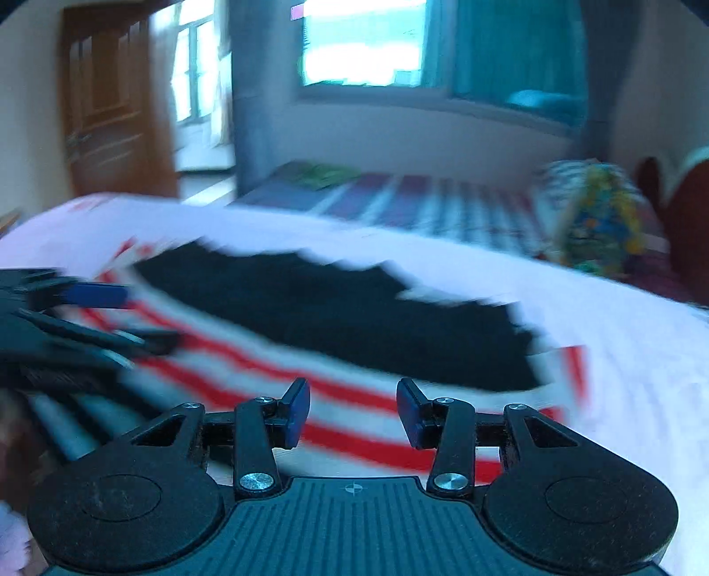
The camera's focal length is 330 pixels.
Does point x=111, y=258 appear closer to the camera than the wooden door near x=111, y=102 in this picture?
Yes.
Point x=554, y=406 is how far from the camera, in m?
Point x=554, y=406 appears at a camera distance of 0.173 m.
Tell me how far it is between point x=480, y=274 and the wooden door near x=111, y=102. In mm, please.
As the crow flies, point x=480, y=274 to the wooden door near x=111, y=102 is 2379 mm.
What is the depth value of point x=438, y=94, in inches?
The camera is separated from point x=438, y=94 by 55.0 in.
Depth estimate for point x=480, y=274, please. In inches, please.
Point x=480, y=274 sits 12.7 in from the camera.
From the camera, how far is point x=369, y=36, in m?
The camera is separated from point x=369, y=36 by 1.397 m.
